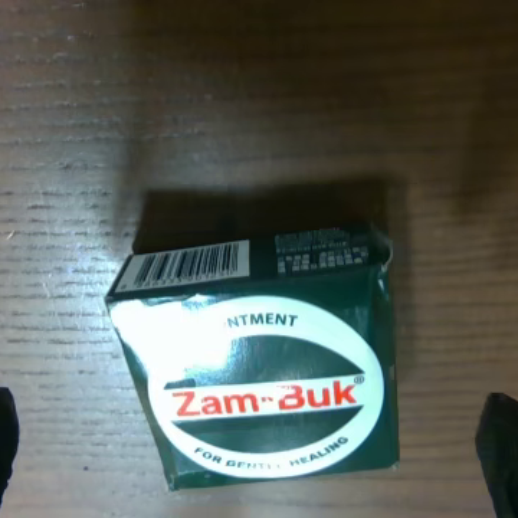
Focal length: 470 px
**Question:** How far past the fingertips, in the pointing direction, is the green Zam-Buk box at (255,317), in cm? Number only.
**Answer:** 1.3

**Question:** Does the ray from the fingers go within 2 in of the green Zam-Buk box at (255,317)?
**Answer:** yep

